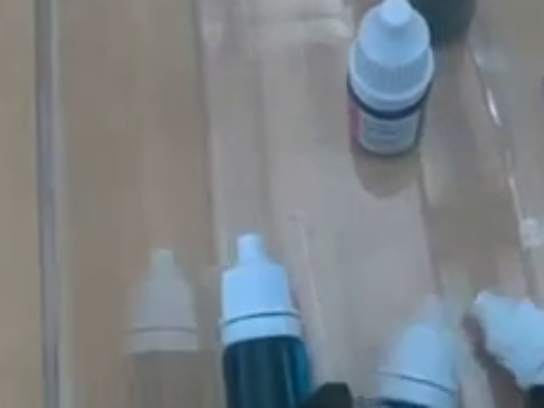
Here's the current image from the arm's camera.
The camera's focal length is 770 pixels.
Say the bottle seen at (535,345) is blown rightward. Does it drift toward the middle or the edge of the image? the edge
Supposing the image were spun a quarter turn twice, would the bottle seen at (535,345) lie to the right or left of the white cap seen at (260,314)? left
